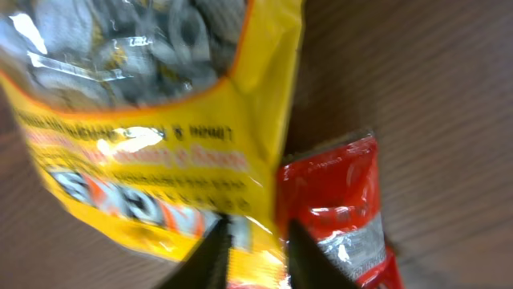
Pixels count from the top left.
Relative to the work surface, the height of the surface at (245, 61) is 3 centimeters.
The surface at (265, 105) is 3 centimeters above the work surface.
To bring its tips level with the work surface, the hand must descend 4 centimeters.
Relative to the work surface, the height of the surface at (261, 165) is 4 centimeters.
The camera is 10 centimeters above the work surface.
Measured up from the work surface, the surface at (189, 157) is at 4 centimeters.
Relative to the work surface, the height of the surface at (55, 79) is 3 centimeters.
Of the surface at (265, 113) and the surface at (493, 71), the surface at (265, 113) is higher.
